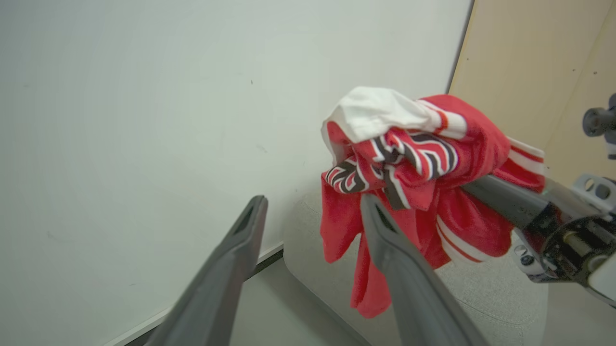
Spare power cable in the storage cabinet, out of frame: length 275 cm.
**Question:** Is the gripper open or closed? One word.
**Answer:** Open

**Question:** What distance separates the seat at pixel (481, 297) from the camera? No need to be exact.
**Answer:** roughly 38 centimetres

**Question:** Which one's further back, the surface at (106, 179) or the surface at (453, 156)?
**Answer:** the surface at (106, 179)

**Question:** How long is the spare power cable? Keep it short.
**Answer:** 275 cm

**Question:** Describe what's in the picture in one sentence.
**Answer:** A red, white and black striped cloth is bunched around a dark bar above a light grey padded surface, next to a plain pale wall, with two gripper fingers at the bottom of the view.

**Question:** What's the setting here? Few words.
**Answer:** Indoors, beside a plain pale wall

